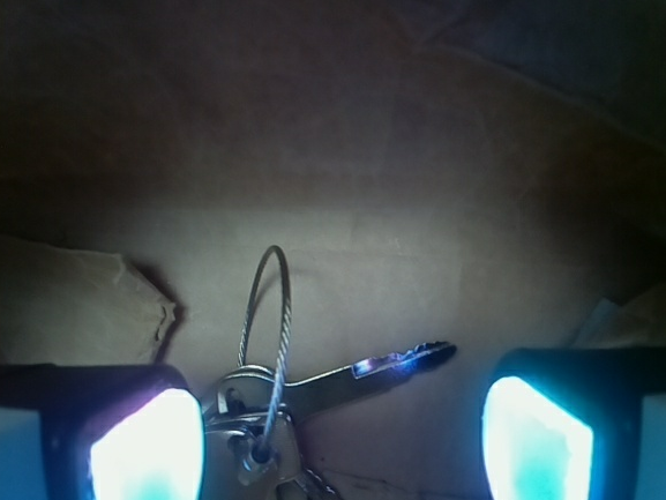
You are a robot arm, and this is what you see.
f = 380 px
Q1. How much distance separates the camera from pixel 562,336?
A1. Pixel 562,336 lies at roughly 98 mm from the camera.

Q2. How much distance separates the camera from pixel 76,306?
A2. Pixel 76,306 lies at roughly 106 mm from the camera.

Q3. How much distance separates the camera from pixel 359,497?
A3. Pixel 359,497 lies at roughly 96 mm from the camera.

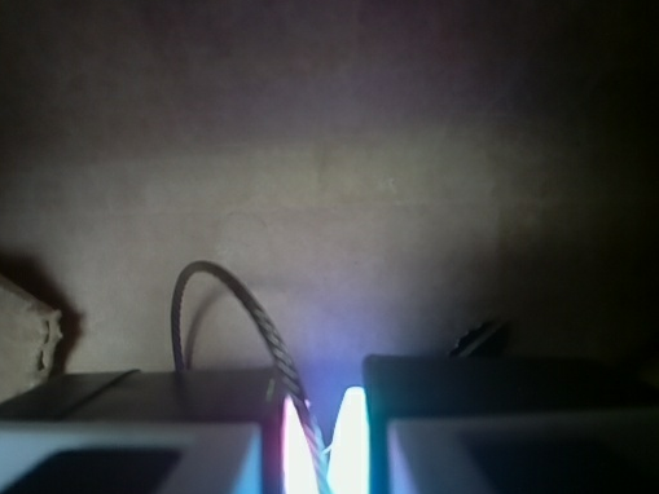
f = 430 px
Q4. How much distance separates the camera from pixel 496,208?
A4. Pixel 496,208 lies at roughly 72 mm from the camera.

Q5. How much distance separates the camera from pixel 632,48?
A5. Pixel 632,48 lies at roughly 62 mm from the camera.

Q6. How much distance separates the camera from pixel 271,233?
A6. Pixel 271,233 lies at roughly 74 mm from the camera.

